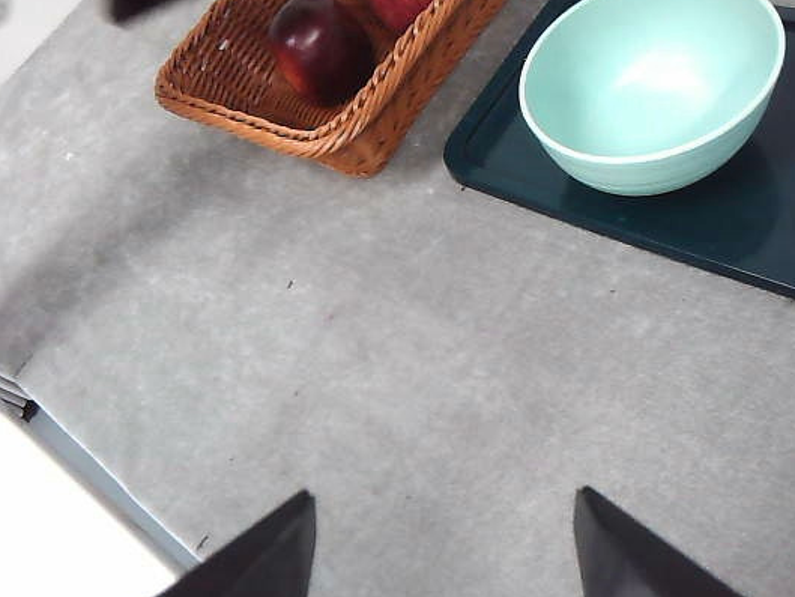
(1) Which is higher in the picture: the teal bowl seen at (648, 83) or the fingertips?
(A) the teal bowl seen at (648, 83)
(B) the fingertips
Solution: (A) the teal bowl seen at (648, 83)
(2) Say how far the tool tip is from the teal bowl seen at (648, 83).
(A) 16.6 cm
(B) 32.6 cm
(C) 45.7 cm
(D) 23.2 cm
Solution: (B) 32.6 cm
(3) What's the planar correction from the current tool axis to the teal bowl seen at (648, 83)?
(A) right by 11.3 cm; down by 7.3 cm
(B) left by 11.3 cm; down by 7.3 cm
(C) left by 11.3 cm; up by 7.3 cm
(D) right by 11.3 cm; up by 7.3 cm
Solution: (D) right by 11.3 cm; up by 7.3 cm
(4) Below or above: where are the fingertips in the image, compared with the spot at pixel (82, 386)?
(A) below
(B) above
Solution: (A) below
